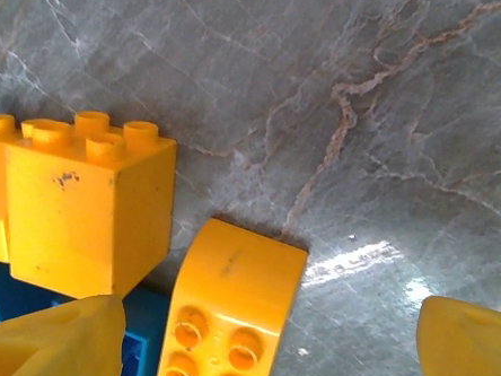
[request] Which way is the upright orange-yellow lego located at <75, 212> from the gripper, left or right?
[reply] left
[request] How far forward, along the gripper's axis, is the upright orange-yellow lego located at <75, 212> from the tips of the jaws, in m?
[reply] 0.022
